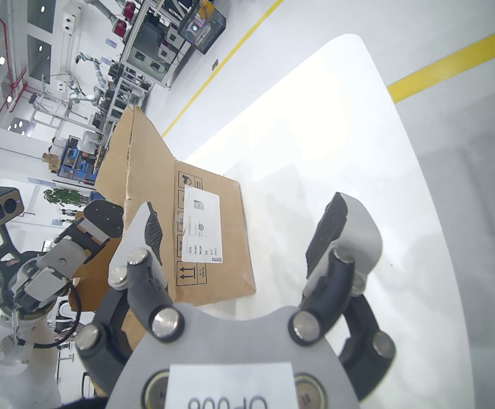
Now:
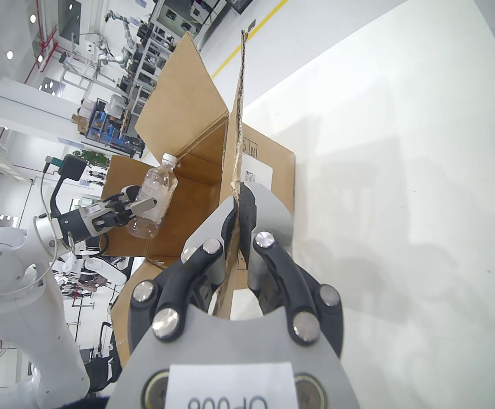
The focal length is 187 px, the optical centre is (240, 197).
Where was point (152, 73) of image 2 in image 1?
[125, 108]
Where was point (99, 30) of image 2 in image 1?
[70, 69]
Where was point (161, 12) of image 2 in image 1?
[130, 54]
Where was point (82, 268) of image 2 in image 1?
[57, 316]
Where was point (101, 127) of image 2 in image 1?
[73, 164]
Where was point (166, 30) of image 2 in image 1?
[136, 69]
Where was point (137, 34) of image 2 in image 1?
[109, 73]
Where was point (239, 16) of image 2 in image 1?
[204, 56]
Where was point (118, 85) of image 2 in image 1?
[91, 122]
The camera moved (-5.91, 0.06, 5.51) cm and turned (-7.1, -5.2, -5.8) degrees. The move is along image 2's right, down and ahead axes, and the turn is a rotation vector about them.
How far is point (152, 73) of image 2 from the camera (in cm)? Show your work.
Match in image 1: (125, 108)
Lens distortion: too large to triangulate
Depth ≈ 445.7 cm
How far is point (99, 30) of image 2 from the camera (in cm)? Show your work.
Match in image 1: (70, 69)
Lens distortion: too large to triangulate
Depth ≈ 449.3 cm
